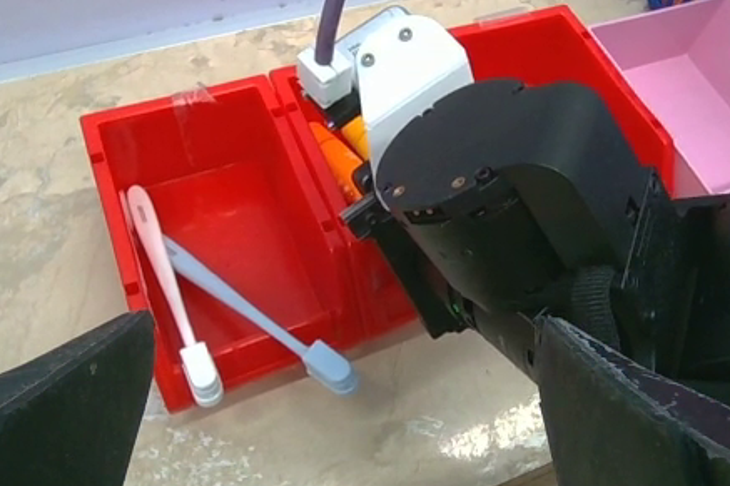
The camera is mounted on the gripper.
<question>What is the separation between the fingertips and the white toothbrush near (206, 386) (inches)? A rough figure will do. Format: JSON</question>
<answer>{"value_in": 8}</answer>
